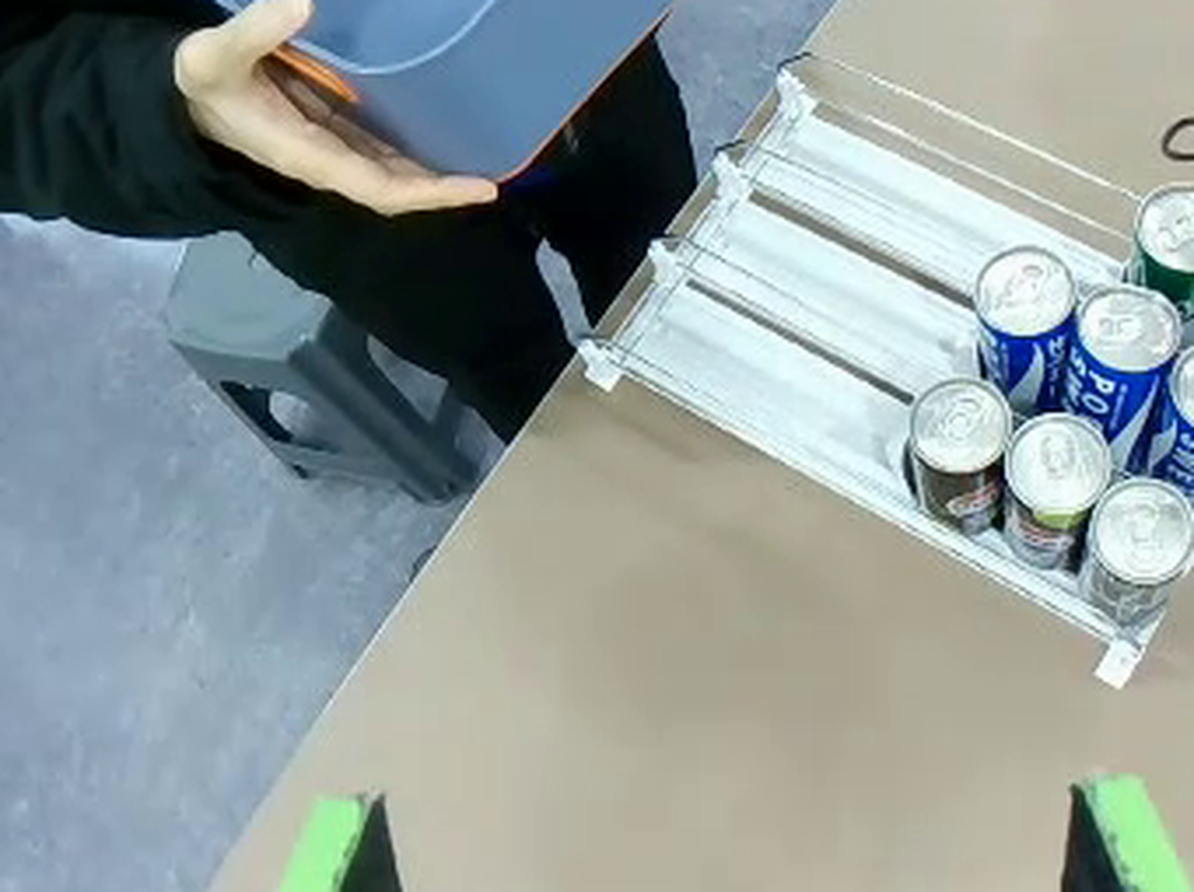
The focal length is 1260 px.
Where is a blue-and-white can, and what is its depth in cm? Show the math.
Pixel: (1027, 295)
Edges: (978, 332), (1069, 332)
Apparent size = 1069 − 978 = 91 px
Physical size ≈ 4.5 cm
Depth = focal length × physical size / apparent size = 1260 × 4.5 / 91 = 62.3 cm
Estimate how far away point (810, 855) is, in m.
0.666
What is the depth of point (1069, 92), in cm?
80.5
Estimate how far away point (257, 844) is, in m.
0.724
